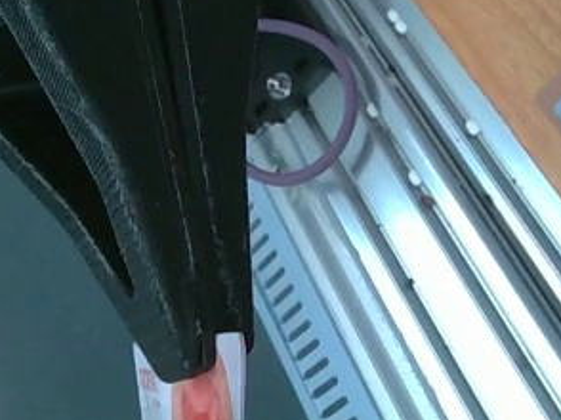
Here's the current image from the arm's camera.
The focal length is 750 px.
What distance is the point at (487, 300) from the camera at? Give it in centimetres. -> Approximately 33.2 centimetres.
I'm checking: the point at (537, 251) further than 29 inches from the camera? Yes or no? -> No.
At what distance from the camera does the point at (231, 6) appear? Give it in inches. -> Approximately 4.1 inches.
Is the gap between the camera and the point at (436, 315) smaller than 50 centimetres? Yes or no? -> Yes.
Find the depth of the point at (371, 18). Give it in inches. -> Approximately 15.4 inches.
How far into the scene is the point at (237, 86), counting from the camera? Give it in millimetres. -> Approximately 105 millimetres.
